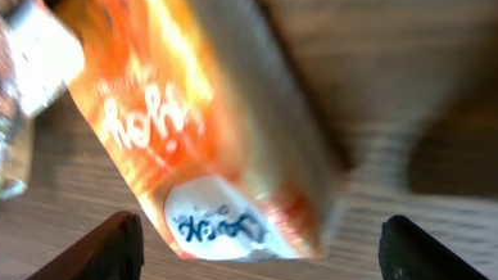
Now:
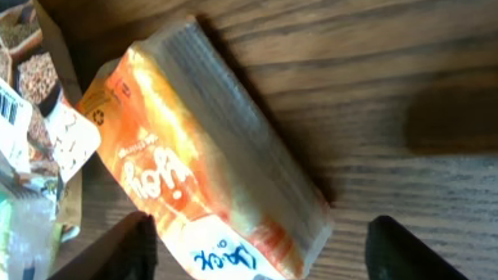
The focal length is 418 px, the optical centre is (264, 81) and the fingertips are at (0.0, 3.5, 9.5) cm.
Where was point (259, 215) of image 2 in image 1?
[279, 178]
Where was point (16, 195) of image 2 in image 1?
out of view
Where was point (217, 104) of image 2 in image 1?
[238, 38]
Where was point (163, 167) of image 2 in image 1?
[156, 111]
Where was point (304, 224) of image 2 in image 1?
[321, 195]
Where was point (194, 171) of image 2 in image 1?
[201, 117]
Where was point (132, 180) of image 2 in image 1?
[113, 123]
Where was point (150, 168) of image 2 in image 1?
[139, 110]
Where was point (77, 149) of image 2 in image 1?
[51, 71]
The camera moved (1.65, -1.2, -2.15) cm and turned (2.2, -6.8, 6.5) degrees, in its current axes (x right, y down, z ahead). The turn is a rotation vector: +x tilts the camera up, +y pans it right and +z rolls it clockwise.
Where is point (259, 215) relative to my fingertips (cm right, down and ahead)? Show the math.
In image 1: (279, 178)
Lens distortion: small
Without the rotation = (279, 178) rotated by (-2.2, 6.8, -6.5) degrees = (342, 191)
Shift in x = 342 - 259 = 83 px
Pixels from centre = 342 - 264 = 78 px
Depth = (focal length * move right - pixels from centre * move ahead) / shift = (418 * 1.65 - 78 * (-2.15)) / 83 = (689.7 - (-167.7)) / 83 = 857.4 / 83 = 10.3 cm
Right of the camera = (x - centre x) * depth / focal length = (259 - 264) * 10.3 / 418 = -0.1 cm
Down from the camera = (y - centre y) * depth / focal length = (215 - 81) * 10.3 / 418 = 3.3 cm
Offset = (right, down, depth) - fingertips = (-0.1, 3.3, 10.3) - (0.0, 3.5, 9.5) = (-0.1, -0.2, 0.8) cm
Between the fingers? maybe
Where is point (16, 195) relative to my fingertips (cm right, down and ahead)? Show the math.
In image 1: out of view, so can't triangulate
Depth by eye ~ 17.6 cm
Right of the camera ~ -10.6 cm
Down from the camera ~ 4.9 cm
Offset = (right, down, depth) - fingertips = (-10.6, 4.9, 17.6) - (0.0, 3.5, 9.5) = (-10.6, 1.4, 8.1) cm
Between the fingers? no
